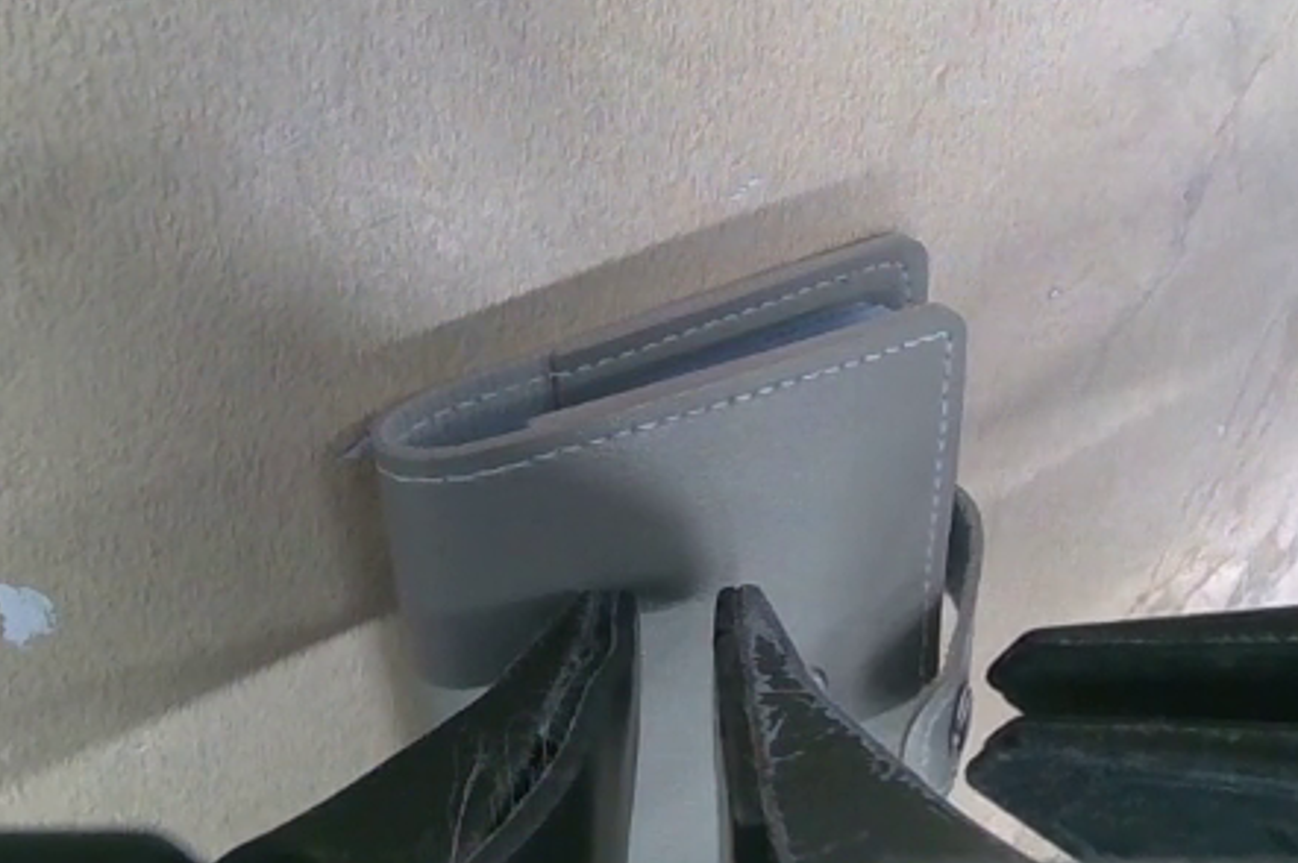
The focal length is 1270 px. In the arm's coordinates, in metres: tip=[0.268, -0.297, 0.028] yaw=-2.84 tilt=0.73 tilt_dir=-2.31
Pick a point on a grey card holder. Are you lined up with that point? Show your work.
Grey card holder: at (706, 450)
Going straight down, the gripper lands at: (651, 597)
Error right in the picture ≈ 0.008 m
Error up in the picture ≈ 0.019 m
Picture right, in the arm's axes = (cos(yaw), sin(yaw)) = (cos(-2.84), sin(-2.84)) = (-0.955, -0.297)
Picture up, in the arm's axes = (-sin(yaw), cos(yaw)) = (0.297, -0.955)
Move = error right × picture right + error up × picture up = 0.008 × (-0.955, -0.297) + 0.019 × (0.297, -0.955) = (-0.002, -0.021) m
Goal = tip + move = (0.268, -0.297) + (-0.002, -0.021) = (0.266, -0.318) m
Length of the move = √((-0.002)² + (-0.021)²) = 0.021 m
Lined up (within 0.02 m)? 0.021 ≥ 0.02, so no
